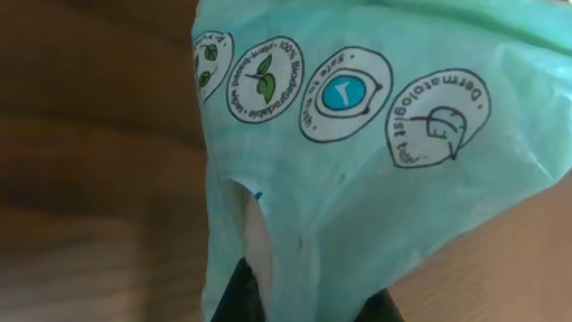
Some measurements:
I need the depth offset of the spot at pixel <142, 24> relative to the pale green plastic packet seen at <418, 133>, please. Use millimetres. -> by 43 millimetres
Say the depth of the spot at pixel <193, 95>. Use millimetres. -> I'd say 135 millimetres.
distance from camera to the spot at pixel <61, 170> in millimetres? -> 113 millimetres or so.
